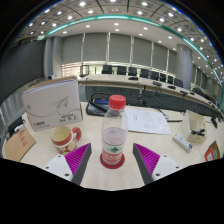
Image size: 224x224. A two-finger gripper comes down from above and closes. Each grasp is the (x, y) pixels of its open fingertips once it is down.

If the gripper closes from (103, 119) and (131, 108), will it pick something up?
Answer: Yes

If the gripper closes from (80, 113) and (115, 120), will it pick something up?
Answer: No

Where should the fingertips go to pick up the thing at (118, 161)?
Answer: [[101, 113], [130, 115]]

